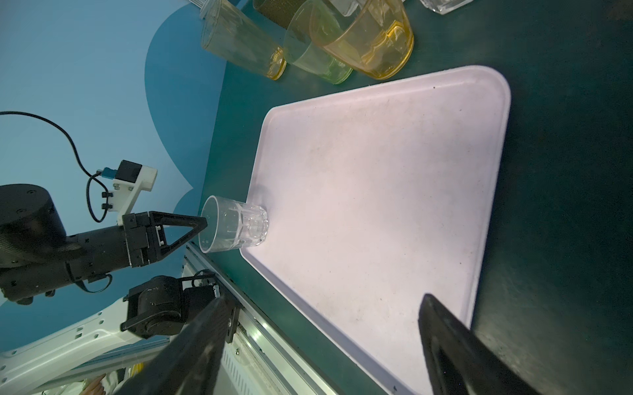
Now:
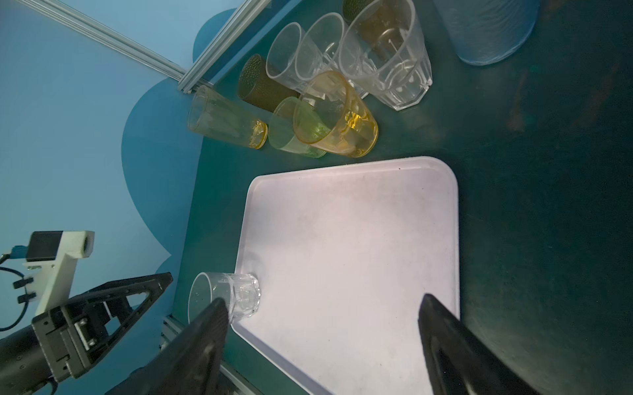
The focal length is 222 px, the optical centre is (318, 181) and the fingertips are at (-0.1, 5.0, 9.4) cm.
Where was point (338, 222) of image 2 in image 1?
[352, 153]
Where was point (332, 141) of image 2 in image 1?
[358, 52]
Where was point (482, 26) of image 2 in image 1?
out of view
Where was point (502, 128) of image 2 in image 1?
[598, 18]
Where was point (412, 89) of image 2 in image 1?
out of view
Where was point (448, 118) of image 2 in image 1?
[512, 15]
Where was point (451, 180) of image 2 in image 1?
[502, 96]
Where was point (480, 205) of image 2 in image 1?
[537, 127]
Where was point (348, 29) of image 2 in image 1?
out of view
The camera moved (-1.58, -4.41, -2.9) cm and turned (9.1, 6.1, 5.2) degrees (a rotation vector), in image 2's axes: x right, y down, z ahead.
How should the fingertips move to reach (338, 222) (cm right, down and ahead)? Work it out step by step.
Same point in image 1: (352, 153)
Lens distortion: small, but non-square pixels can throw off triangulation
Depth ≈ 31.1 cm
Right of the camera ≈ 2.8 cm
Down from the camera ≈ 5.3 cm
From the fingertips = (right, down, depth) − fingertips = (2.8, 5.3, 31.1) − (-0.1, 5.0, 9.4) = (2.9, 0.3, 21.7) cm
Between the fingers? no
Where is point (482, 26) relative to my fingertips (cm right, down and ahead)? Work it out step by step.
Same point in image 1: out of view, so can't triangulate
Depth ≈ 19.2 cm
Right of the camera ≈ 14.2 cm
Down from the camera ≈ -12.6 cm
From the fingertips = (right, down, depth) − fingertips = (14.2, -12.6, 19.2) − (-0.1, 5.0, 9.4) = (14.3, -17.6, 9.8) cm
Between the fingers? no
